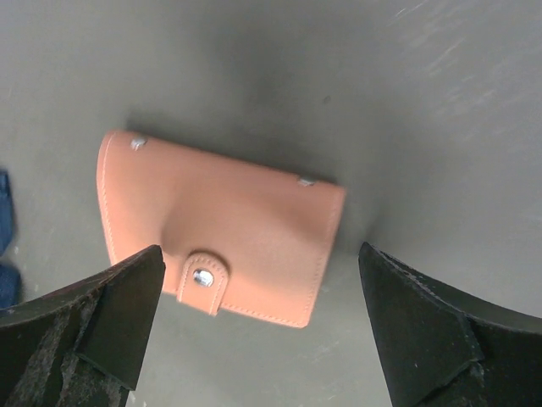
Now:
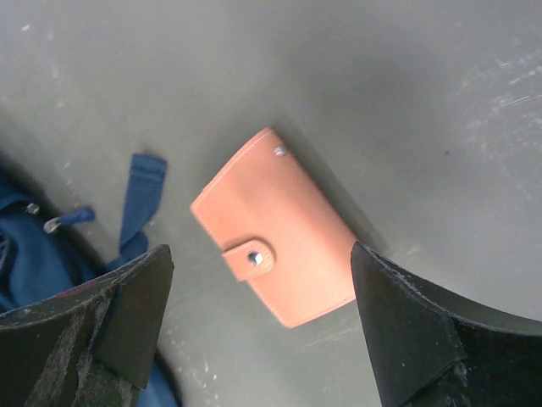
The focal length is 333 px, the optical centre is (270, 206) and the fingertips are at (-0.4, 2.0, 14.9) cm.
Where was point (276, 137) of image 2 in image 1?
[126, 134]
